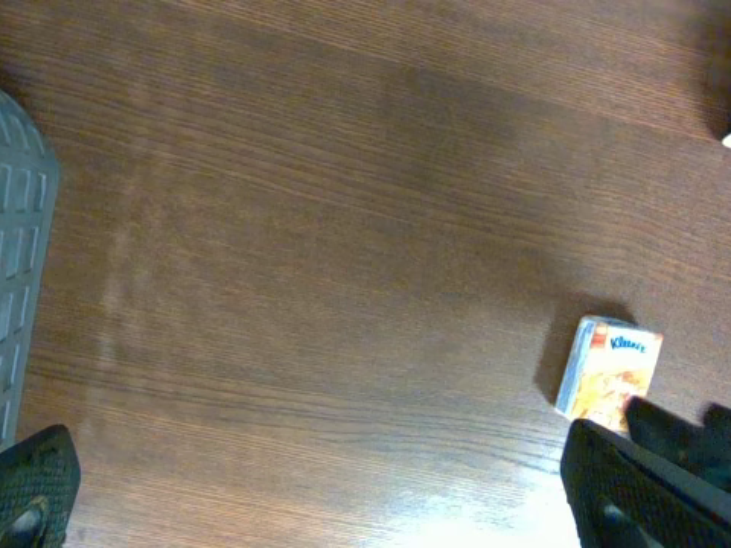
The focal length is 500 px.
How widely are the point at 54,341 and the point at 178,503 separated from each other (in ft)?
0.487

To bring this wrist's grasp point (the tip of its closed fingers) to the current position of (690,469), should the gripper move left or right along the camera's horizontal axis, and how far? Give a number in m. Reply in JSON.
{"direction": "right", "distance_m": 0.159}

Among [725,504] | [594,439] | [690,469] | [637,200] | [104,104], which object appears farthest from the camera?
[637,200]

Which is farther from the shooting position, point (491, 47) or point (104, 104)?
point (491, 47)

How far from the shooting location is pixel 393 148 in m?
0.347

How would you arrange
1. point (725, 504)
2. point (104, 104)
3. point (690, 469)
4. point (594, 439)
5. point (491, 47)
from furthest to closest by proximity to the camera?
point (491, 47), point (104, 104), point (690, 469), point (594, 439), point (725, 504)

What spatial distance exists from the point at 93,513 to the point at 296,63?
0.354 m

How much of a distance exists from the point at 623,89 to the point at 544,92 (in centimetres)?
5.9

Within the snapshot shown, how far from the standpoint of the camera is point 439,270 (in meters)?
0.362

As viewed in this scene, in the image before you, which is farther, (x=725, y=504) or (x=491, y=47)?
(x=491, y=47)

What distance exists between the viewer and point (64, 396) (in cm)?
33.3

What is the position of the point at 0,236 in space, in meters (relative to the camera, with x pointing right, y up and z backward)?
(-0.194, 0.020, -0.246)

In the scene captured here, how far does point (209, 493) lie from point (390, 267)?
214 mm

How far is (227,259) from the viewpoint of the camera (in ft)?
1.112

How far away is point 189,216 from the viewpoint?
1.089 feet

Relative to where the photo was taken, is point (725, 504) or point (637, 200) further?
point (637, 200)

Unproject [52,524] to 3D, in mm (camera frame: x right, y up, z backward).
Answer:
(-55, -44, -82)

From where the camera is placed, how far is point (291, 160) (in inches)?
13.30

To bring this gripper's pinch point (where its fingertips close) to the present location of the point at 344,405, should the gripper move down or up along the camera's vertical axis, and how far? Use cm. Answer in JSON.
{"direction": "down", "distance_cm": 6.3}

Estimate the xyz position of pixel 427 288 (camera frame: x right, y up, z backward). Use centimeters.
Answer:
(4.3, -1.0, -36.2)

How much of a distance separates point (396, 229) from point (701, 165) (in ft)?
0.757

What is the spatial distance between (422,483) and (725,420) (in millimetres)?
197

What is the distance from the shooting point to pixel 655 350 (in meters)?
0.363

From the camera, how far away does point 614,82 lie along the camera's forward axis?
14.35 inches

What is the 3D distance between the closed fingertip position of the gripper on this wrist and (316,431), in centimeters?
28.2

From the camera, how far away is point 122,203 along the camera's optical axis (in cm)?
32.4

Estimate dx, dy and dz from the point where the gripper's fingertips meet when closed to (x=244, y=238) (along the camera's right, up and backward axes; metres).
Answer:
(-0.076, 0.059, -0.244)
